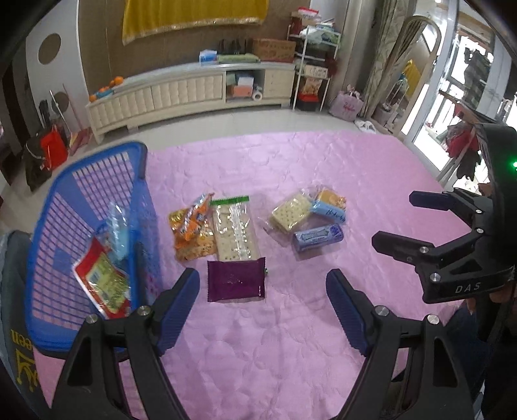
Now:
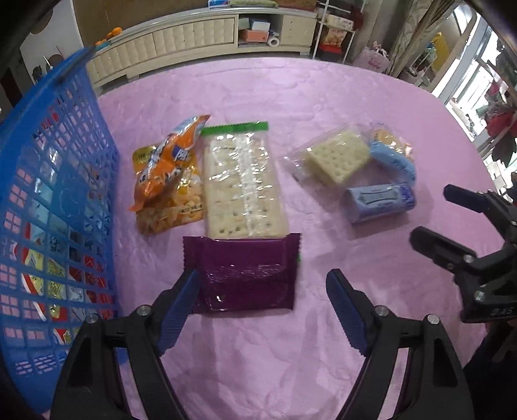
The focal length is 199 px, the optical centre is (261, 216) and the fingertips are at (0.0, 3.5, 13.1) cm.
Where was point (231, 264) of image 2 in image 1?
[231, 274]
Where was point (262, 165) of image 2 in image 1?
[246, 223]
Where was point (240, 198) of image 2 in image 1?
[234, 241]
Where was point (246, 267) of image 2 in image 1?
[239, 275]
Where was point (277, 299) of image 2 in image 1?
[255, 292]
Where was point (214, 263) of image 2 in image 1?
[223, 274]
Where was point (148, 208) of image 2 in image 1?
[183, 247]
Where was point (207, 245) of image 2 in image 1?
[219, 264]
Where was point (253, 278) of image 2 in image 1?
[243, 280]
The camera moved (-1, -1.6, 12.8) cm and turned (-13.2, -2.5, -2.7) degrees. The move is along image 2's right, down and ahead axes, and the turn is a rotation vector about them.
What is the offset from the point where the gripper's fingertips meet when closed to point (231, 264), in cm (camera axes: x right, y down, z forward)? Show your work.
In image 1: (231, 274)
Lens distortion: too large to triangulate
Depth ~ 11.3 cm
Right of the camera = (x - centre x) * depth / focal length = (231 - 261) * 11.3 / 199 = -1.7 cm
Down from the camera = (y - centre y) * depth / focal length = (264 - 216) * 11.3 / 199 = 2.7 cm
Offset = (right, down, depth) - fingertips = (-1.7, 2.7, 11.3) - (0.0, 3.5, 13.1) = (-1.7, -0.8, -1.8) cm
Between the fingers? maybe
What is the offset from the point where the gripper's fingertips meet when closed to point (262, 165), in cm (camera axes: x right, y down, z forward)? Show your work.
In image 1: (246, 223)
Lens distortion: too large to triangulate
Depth ~ 15.6 cm
Right of the camera = (x - centre x) * depth / focal length = (262 - 261) * 15.6 / 199 = 0.1 cm
Down from the camera = (y - centre y) * depth / focal length = (165 - 216) * 15.6 / 199 = -4.0 cm
Offset = (right, down, depth) - fingertips = (0.1, -4.0, 15.6) - (0.0, 3.5, 13.1) = (0.1, -7.5, 2.5) cm
Between the fingers? no
